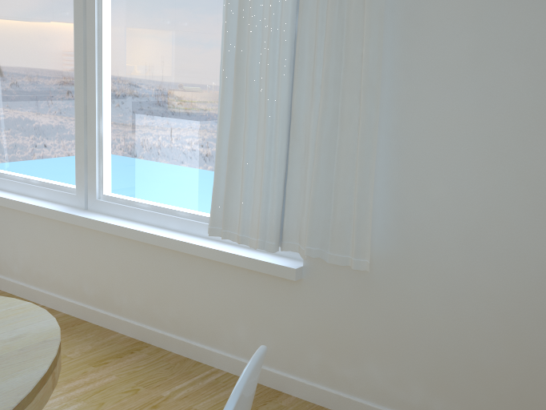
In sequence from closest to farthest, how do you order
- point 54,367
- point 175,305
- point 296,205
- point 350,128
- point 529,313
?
point 54,367, point 529,313, point 350,128, point 296,205, point 175,305

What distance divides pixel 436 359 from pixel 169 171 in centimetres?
150

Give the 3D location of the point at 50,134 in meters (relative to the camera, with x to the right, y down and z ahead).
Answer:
(-1.15, -0.37, 3.76)

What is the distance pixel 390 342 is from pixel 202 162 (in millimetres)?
1160

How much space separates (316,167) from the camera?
8.30ft

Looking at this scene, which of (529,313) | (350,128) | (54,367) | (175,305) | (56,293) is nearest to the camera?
(54,367)

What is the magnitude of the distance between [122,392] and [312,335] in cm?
79

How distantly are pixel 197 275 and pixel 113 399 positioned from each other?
62cm

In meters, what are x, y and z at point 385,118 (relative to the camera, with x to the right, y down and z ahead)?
(0.40, -0.30, 2.46)

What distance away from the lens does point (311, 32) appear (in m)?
2.52

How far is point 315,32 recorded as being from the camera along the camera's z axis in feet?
8.22

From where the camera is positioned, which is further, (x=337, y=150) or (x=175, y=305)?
(x=175, y=305)

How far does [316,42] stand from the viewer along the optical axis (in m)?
2.50

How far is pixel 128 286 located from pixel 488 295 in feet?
5.82

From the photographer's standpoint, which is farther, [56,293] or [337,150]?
[56,293]

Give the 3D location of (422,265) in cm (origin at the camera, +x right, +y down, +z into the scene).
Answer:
(52, 21, 246)

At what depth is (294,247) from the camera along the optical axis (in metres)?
2.67

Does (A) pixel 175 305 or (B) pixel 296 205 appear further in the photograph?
(A) pixel 175 305

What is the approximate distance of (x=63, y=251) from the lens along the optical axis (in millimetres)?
3678

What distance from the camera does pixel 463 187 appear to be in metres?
2.32

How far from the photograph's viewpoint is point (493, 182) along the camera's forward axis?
7.40 ft

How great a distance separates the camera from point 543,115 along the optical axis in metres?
2.13

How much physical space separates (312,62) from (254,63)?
0.24 metres
